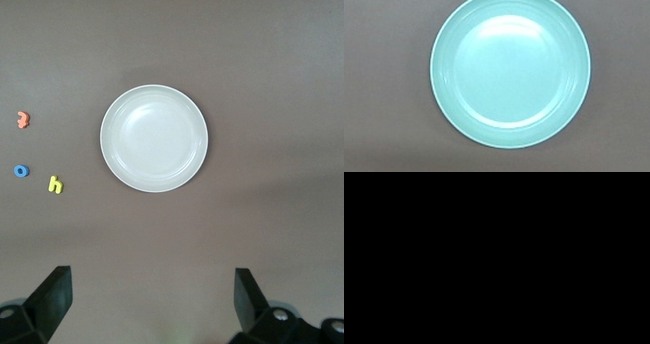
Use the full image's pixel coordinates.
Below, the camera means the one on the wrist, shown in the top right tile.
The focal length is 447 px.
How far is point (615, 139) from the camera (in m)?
0.587
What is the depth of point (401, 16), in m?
0.569
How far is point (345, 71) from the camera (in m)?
0.579
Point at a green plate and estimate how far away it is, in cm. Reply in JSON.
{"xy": [510, 67], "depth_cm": 57.0}
